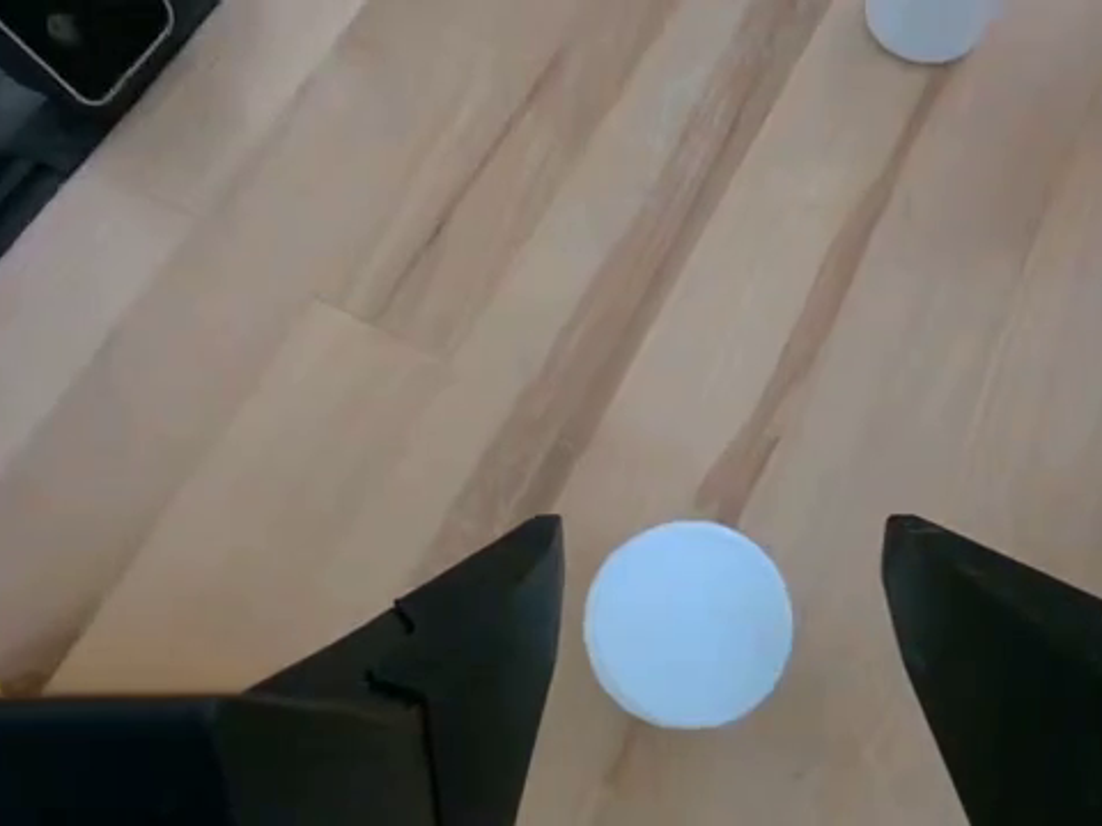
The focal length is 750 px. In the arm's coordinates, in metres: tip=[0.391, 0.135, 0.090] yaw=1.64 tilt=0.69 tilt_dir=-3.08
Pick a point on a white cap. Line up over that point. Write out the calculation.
White cap: pixel (687, 609)
Where the gripper would land: (708, 566)
Gap right in the picture ≈ -0.003 m
Gap up in the picture ≈ -0.007 m
Picture right, in the arm's axes = (cos(yaw), sin(yaw)) = (cos(1.64), sin(1.64)) = (-0.069, 0.998)
Picture up, in the arm's axes = (-sin(yaw), cos(yaw)) = (-0.998, -0.069)
Move = gap right × picture right + gap up × picture up = -0.003 × (-0.069, 0.998) + (-0.007) × (-0.998, -0.069) = (0.007, -0.003) m
New position = tip + move = (0.391, 0.135) + (0.007, -0.003) = (0.398, 0.132) m
Distance to move = √(0.007² + (-0.003)²) = 0.008 m
Lined up before the move (within 0.02 m)? 0.008 < 0.02, so yes
